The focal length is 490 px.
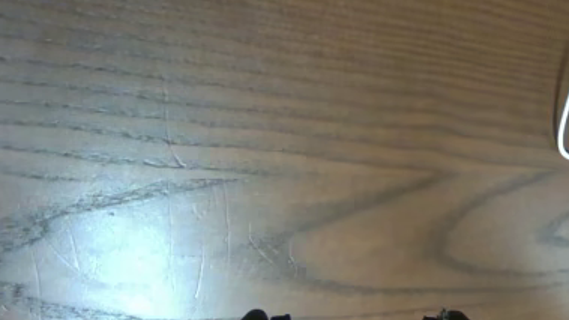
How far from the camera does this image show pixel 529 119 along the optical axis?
0.257 metres

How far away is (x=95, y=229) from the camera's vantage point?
200 mm

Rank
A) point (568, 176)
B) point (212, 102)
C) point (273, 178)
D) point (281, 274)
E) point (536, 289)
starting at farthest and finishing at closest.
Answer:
1. point (536, 289)
2. point (568, 176)
3. point (281, 274)
4. point (273, 178)
5. point (212, 102)

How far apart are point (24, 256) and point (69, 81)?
69 millimetres

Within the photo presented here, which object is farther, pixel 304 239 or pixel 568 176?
pixel 568 176

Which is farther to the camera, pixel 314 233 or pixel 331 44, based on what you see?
pixel 314 233

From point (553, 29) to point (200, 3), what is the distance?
180 mm

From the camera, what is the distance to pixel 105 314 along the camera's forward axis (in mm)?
216

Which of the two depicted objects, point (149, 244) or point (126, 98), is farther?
point (149, 244)

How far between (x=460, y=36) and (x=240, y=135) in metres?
0.112

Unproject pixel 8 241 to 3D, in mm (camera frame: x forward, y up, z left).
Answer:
(192, -29, 98)

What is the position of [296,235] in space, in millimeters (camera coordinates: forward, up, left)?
(233, -36, -6)

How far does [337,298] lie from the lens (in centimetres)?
25.7

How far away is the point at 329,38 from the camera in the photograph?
20.1cm

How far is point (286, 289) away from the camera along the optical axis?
9.59 inches

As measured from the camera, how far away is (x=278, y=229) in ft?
0.751

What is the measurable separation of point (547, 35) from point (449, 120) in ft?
0.231

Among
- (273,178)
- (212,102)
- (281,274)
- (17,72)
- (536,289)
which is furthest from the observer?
(536,289)

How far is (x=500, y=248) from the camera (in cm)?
28.9

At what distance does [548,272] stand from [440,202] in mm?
130

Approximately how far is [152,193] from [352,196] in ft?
0.298

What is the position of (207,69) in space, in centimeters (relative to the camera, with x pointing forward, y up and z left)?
(19.1, 3.4, 2.8)

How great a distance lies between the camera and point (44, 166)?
186 millimetres
